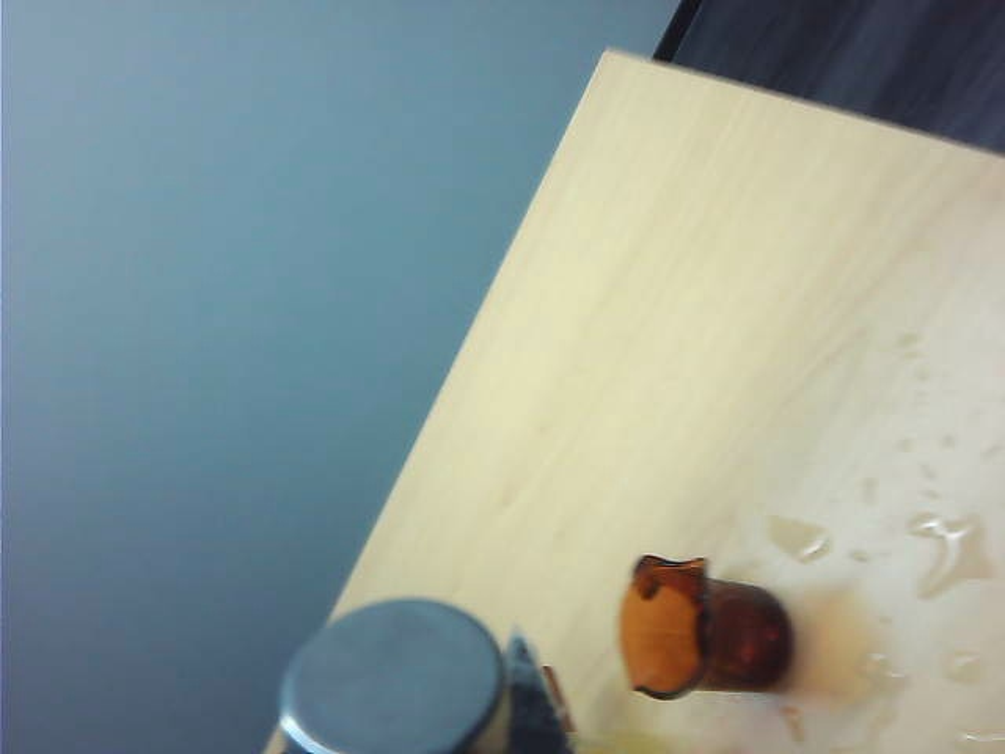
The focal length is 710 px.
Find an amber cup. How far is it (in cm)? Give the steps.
Location: (696, 632)
Edges: (621, 626), (790, 626)
Span in the image = 790 - 621 = 169 px
Physical span ~ 7.9 cm
Depth = focal length * physical span / span in the image = 710 * 7.9 / 169 = 33.2 cm
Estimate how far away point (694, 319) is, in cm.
44.7
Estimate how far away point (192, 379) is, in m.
1.708
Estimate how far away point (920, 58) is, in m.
1.200
